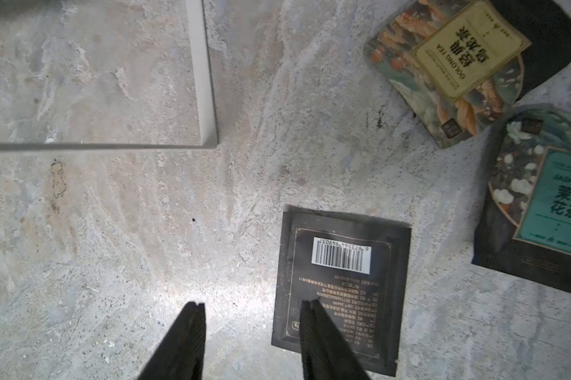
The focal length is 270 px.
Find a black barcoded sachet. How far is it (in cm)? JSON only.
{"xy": [339, 291], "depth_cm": 17.9}
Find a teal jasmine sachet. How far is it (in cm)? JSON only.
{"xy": [563, 206], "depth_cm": 14.9}
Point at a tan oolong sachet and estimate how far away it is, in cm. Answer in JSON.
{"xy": [448, 46], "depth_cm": 15.8}
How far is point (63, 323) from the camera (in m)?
0.22
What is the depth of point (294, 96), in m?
0.18
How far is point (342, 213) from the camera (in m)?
0.18
